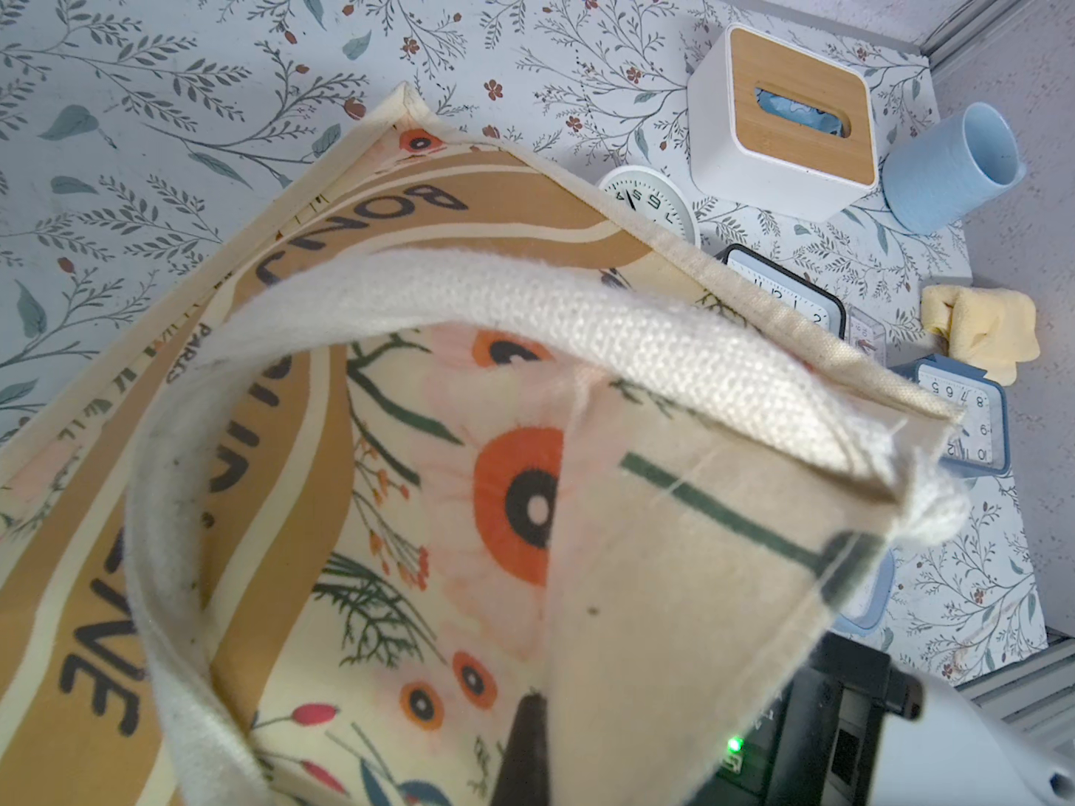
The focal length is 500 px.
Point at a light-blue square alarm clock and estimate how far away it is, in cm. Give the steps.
Location: (979, 447)
Opposite edges: (934, 354), (1000, 475)
Size in pixels = √((1000 − 934)² + (475 − 354)²) = 138 px
Real size ≈ 14.5 cm
Depth = focal length × real size ÷ size in pixels = 500 × 14.5 ÷ 138 = 52.5 cm
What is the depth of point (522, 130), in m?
0.417
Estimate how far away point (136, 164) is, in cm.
31.8
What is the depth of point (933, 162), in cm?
52.8
